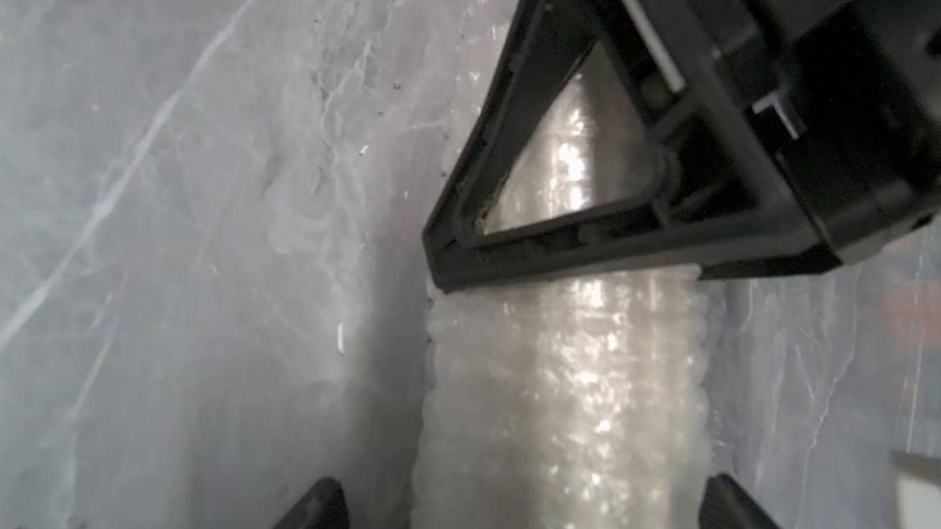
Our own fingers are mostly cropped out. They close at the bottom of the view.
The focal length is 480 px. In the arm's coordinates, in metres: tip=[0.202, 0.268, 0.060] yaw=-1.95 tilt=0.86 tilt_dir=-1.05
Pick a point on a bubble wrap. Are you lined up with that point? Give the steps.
Bubble wrap: at (569, 375)
Spot straight below the gripper: (495, 494)
Offset right in the image: about 0.010 m
Offset up in the image: about 0.023 m
Image right, in the arm's axes = (cos(yaw), sin(yaw)) = (cos(-1.95), sin(-1.95)) = (-0.370, -0.929)
Image up, in the arm's axes = (-sin(yaw), cos(yaw)) = (0.929, -0.370)
Move = offset right * image right + offset up * image up = 0.010 * (-0.370, -0.929) + 0.023 * (0.929, -0.370) = (0.018, -0.018) m
New position = tip + move = (0.202, 0.268) + (0.018, -0.018) = (0.220, 0.250) m
Length of the move = sqrt(0.018^2 + (-0.018)^2) = 0.025 m
Lined up (within 0.02 m)? 0.025 >= 0.02, so no
